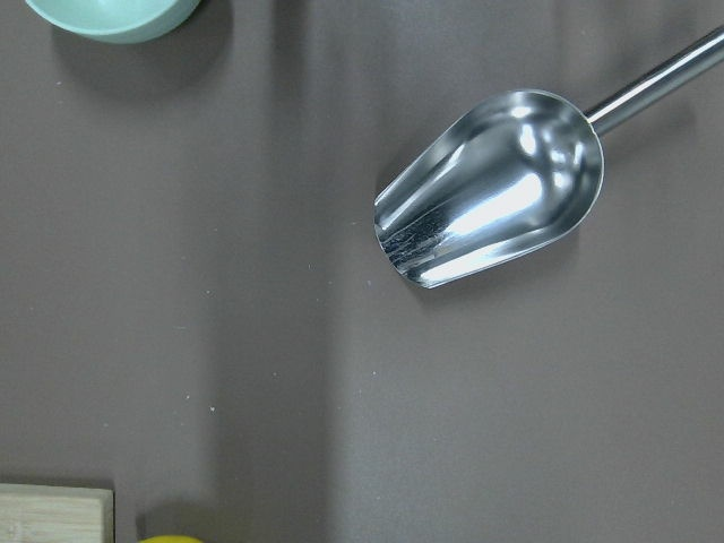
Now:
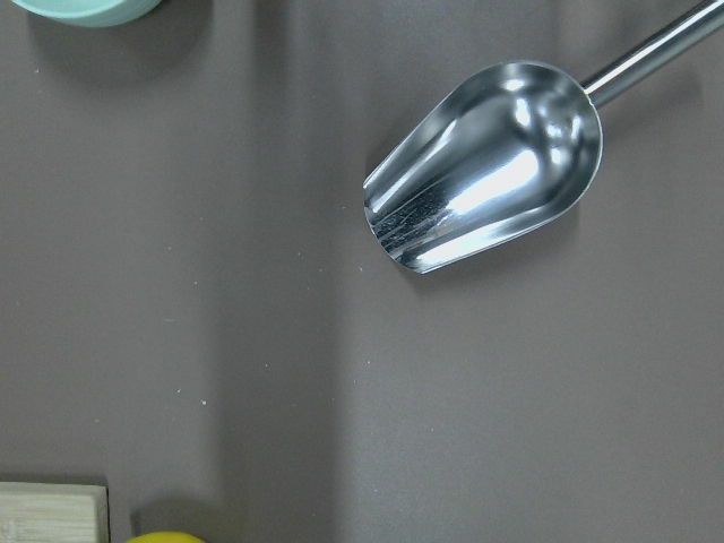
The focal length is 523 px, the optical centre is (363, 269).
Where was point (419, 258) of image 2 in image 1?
[425, 274]
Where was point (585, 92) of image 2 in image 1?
[588, 121]
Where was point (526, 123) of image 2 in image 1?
[531, 149]
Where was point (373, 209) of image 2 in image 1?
[382, 227]
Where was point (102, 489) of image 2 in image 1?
[109, 492]
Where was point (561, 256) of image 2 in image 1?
[561, 275]
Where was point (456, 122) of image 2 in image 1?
[464, 146]
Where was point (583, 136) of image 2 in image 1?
[585, 162]
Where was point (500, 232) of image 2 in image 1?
[503, 251]
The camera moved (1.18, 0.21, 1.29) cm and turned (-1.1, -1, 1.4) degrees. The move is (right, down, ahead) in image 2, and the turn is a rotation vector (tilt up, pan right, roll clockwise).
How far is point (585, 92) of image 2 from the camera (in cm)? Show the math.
Match in image 1: (588, 121)
Lens distortion: small
Without the rotation = (588, 121) rotated by (1.1, 1, -1.4) degrees = (596, 103)
Disparity in x = 596 - 585 = 11 px
Pixels from centre = 596 - 363 = 233 px
Depth = (focal length * move right - pixels from centre * move ahead) / disparity = (523 * 1.18 - 233 * 1.29) / 11 = (617.14 - 300.57) / 11 = 316.57 / 11 = 28.8 cm
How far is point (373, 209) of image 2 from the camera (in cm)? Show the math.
Match in image 1: (382, 227)
Lens distortion: small
Without the rotation = (382, 227) rotated by (1.1, 1, -1.4) degrees = (390, 216)
Disparity in x = 390 - 373 = 17 px
Pixels from centre = 390 - 363 = 27 px
Depth = (focal length * move right - pixels from centre * move ahead) / disparity = (523 * 1.18 - 27 * 1.29) / 17 = (617.14 - 34.83) / 17 = 582.31 / 17 = 34.3 cm
